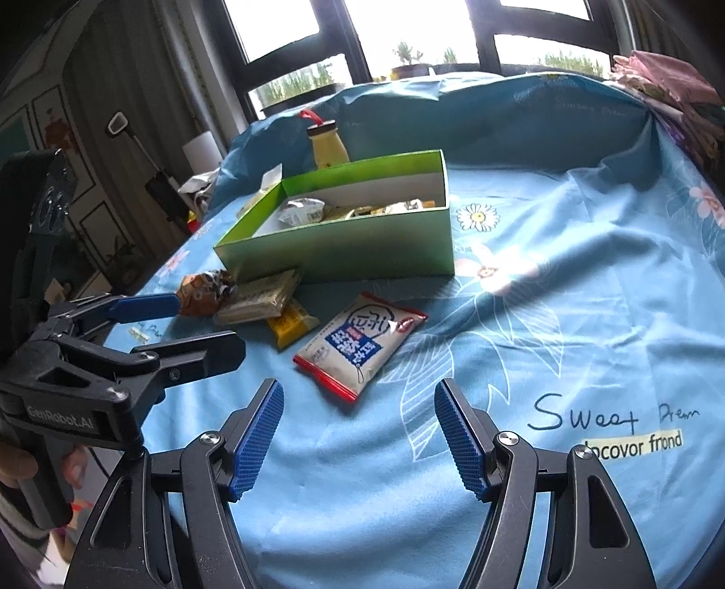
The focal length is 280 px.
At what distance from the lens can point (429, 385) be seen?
0.594 ft

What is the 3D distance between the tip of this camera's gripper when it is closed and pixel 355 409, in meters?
0.064

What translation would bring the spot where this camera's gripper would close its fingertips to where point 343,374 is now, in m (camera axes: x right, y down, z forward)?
(-0.012, 0.009, 0.066)

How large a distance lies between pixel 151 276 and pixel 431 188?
2209mm

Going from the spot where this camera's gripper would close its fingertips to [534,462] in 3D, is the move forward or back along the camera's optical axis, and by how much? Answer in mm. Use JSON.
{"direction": "back", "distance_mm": 68}

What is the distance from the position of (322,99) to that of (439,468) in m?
0.782

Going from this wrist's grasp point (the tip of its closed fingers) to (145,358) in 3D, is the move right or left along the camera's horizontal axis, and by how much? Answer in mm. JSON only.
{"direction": "left", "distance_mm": 76}

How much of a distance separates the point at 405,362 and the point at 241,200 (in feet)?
2.220

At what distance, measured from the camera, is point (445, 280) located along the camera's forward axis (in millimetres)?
255

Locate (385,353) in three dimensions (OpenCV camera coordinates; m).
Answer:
(0.019, 0.031, 0.200)

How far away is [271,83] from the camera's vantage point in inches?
42.15

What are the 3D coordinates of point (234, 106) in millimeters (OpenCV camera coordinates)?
(-667, -1081, 1083)

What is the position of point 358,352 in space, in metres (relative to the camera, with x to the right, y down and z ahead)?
(-0.001, 0.031, 0.207)

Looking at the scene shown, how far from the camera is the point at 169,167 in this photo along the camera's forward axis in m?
1.236

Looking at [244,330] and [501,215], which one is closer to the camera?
[244,330]

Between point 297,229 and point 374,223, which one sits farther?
point 297,229

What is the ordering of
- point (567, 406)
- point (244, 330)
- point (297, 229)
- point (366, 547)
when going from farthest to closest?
1. point (244, 330)
2. point (297, 229)
3. point (567, 406)
4. point (366, 547)

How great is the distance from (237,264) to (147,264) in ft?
7.964

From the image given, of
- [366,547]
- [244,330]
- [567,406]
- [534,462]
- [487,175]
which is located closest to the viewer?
[534,462]

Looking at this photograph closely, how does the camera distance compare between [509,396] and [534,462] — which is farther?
[509,396]

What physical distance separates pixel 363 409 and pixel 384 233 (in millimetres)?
149

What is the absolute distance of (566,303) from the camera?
0.193 metres

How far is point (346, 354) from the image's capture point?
20.9 centimetres

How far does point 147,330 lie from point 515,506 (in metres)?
0.478

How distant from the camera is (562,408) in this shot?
13.6cm

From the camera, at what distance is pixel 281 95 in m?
1.129

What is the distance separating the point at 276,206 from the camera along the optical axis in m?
0.422
